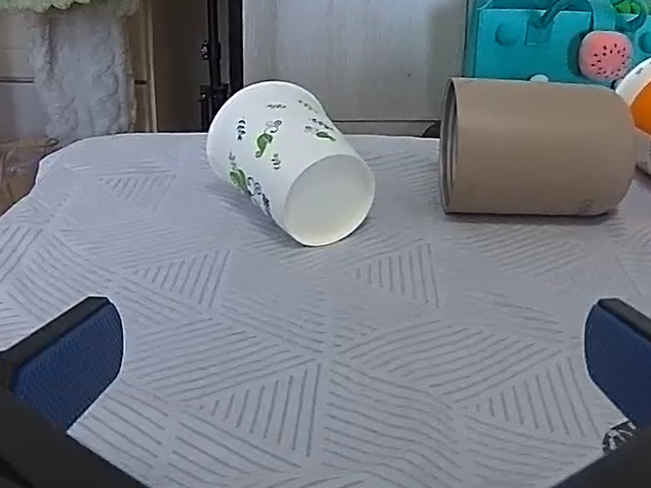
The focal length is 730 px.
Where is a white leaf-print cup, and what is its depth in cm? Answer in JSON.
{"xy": [292, 161], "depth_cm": 35.1}
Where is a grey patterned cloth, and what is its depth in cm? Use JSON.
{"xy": [387, 315], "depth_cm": 30.6}
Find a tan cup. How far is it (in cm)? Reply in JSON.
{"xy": [535, 156], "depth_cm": 37.5}
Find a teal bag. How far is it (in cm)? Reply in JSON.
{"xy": [570, 22], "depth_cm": 90.5}
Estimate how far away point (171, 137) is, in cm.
49.8
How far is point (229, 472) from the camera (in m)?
0.212
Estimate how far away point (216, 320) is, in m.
0.295
